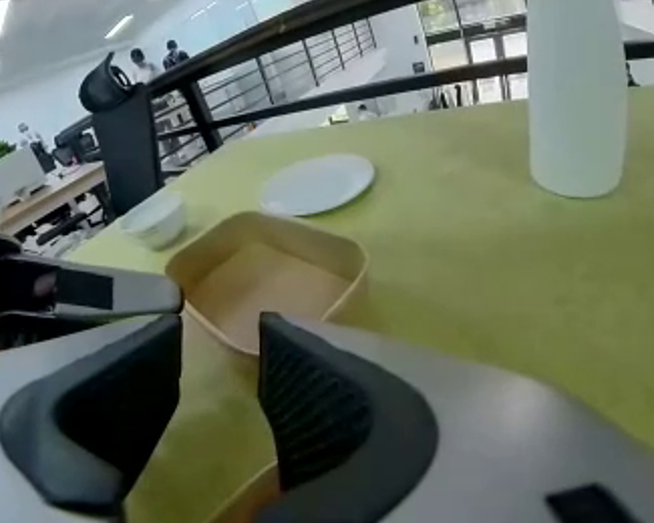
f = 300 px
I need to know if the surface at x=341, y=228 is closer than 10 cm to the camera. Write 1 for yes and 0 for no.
0

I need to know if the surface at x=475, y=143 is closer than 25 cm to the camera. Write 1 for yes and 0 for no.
0

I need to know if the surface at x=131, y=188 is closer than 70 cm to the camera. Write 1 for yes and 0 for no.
0

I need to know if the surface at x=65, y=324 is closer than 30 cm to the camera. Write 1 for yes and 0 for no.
1

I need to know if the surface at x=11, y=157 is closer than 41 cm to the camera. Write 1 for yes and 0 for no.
0

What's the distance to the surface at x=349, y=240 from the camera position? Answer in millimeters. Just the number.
233

